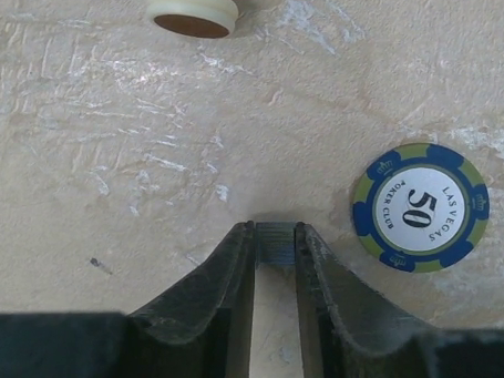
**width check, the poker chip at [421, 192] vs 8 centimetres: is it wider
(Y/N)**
N

